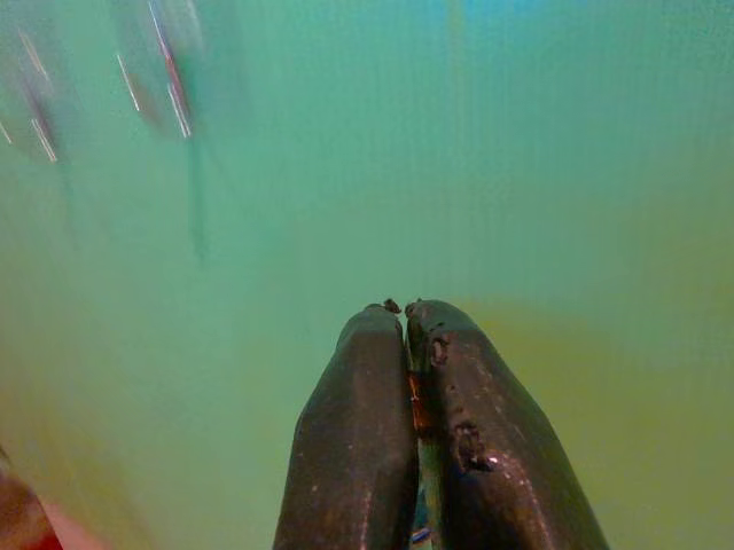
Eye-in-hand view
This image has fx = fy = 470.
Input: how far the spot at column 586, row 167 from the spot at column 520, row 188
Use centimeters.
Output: 1.3 cm
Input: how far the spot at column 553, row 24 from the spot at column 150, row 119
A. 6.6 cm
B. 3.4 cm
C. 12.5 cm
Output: C
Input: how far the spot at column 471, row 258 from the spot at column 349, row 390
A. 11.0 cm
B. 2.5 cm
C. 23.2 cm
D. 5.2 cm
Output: D
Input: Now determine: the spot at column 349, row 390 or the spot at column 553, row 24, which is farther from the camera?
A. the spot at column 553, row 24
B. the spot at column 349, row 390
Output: A
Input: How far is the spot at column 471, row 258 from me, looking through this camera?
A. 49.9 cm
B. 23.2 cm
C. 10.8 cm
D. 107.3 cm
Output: C
